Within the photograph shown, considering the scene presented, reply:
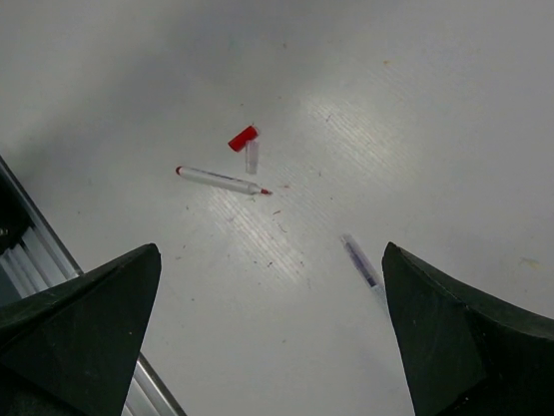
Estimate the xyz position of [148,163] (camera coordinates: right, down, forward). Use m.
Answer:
(-0.150, -0.053, 0.460)

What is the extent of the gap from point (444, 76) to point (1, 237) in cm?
57.1

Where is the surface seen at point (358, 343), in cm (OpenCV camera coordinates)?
(7.4, 12.2, 35.1)

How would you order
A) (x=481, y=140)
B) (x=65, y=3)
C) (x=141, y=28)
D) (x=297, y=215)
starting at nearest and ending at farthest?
(x=481, y=140), (x=297, y=215), (x=141, y=28), (x=65, y=3)

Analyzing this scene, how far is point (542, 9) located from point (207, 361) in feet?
1.47

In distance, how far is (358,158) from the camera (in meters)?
0.37

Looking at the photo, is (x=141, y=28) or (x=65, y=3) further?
(x=65, y=3)

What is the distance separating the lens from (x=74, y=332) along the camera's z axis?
9.1cm

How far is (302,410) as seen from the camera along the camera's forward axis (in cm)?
36.5

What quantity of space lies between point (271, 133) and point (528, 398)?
362 mm

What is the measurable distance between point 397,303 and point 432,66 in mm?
289

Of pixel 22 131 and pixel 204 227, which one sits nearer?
pixel 204 227

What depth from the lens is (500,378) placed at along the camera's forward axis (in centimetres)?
6.8

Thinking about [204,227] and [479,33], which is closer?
[479,33]

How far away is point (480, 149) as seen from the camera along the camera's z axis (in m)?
0.33

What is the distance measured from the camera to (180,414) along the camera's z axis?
0.41m

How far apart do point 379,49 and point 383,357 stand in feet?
0.93

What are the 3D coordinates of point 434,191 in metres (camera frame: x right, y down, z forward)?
(0.138, -0.015, 0.339)

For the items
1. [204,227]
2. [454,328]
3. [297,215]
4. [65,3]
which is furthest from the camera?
[65,3]

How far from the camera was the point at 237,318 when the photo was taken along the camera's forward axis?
39.9 centimetres

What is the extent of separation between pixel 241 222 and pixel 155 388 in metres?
0.21

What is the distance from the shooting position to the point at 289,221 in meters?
0.39

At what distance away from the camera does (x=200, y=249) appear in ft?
1.39
